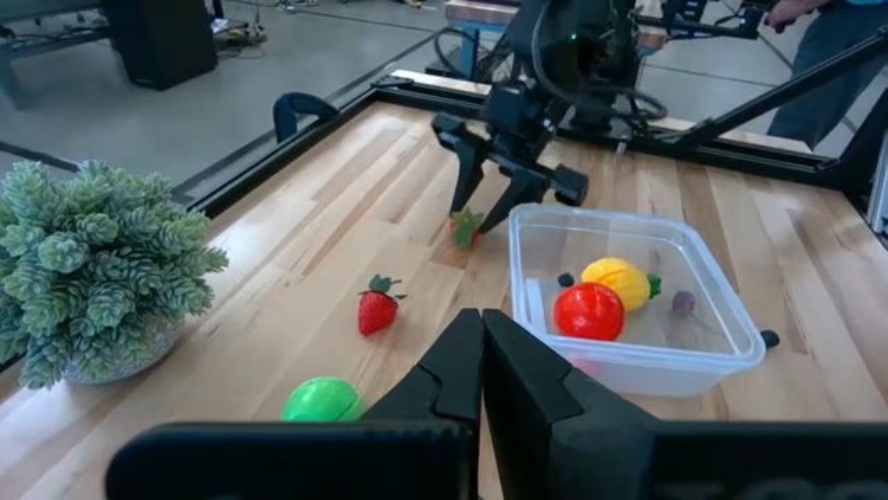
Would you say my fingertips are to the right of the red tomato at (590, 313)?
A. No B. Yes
A
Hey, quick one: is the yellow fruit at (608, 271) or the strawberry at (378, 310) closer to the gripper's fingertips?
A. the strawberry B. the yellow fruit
A
